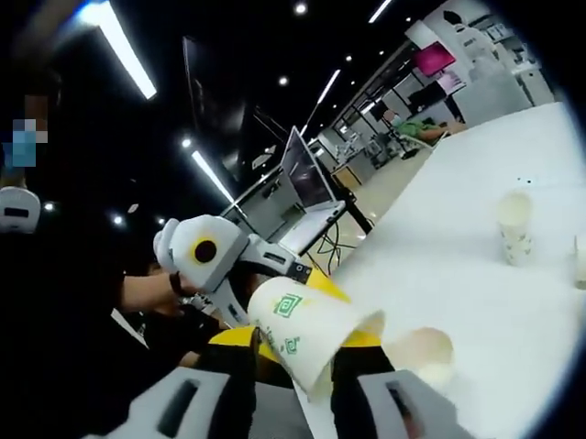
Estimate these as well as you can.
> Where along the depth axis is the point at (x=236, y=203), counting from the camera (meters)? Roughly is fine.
4.91 meters.
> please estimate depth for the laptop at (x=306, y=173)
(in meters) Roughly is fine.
0.57 meters.
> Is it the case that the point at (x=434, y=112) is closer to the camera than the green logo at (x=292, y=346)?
No.
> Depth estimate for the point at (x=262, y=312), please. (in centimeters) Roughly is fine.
12 centimeters.
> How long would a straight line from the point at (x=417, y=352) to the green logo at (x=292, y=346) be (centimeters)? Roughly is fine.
12 centimeters.
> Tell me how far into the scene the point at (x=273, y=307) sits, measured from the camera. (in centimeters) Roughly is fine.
11 centimeters.
